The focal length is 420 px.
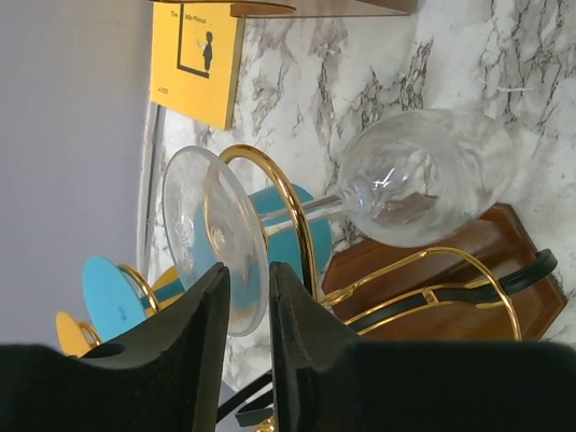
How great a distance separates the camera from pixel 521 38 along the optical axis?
0.317m

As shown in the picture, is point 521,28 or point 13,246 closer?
point 521,28

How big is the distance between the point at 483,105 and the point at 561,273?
5.79 inches

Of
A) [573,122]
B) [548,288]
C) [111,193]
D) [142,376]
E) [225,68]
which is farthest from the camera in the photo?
[111,193]

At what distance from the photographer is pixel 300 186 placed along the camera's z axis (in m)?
0.475

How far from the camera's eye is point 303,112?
0.449m

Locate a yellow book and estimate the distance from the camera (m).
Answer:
[196, 61], 0.504 m

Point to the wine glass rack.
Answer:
(460, 278)

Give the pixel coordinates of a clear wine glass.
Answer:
[427, 176]

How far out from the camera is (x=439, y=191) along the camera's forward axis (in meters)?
0.195

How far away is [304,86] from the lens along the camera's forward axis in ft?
1.443

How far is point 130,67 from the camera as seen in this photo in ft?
1.847

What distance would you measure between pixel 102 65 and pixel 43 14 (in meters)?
0.091

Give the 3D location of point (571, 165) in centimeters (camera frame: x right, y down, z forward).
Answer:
(20.9, -3.7, 31.9)

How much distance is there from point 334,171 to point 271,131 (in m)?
0.091

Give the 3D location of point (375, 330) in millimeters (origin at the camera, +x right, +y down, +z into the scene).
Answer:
(90, 119, 442)

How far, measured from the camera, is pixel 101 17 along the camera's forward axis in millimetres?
503

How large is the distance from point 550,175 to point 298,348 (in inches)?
12.83

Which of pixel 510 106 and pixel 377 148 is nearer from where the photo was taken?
pixel 377 148

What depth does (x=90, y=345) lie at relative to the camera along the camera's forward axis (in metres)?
0.303
